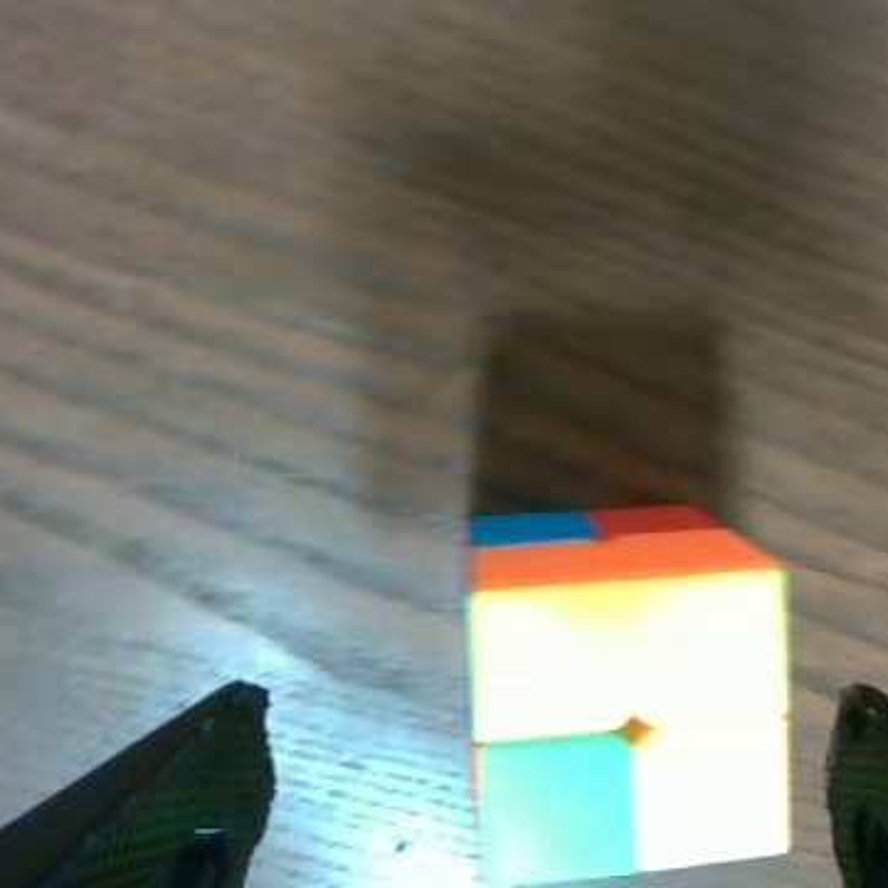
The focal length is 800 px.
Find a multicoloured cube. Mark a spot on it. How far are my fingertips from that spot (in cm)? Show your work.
Where the fingertips would meet: pixel (528, 729), depth ≈ 9.5 cm
Multicoloured cube: pixel (625, 600), depth ≈ 12.1 cm
Forward = object depth − fingertip depth = 12.1 − 9.5 = 2.6 cm
Right of the fingertips ≈ 1.4 cm
Down from the fingertips ≈ -1.0 cm
Straight-line distance = √(forward² + right² + down²) = √(2.6² + 1.4² + (-1.0)²) = 3.1 cm
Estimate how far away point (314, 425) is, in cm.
16.3
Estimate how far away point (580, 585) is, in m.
0.121
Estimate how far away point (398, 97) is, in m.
0.157
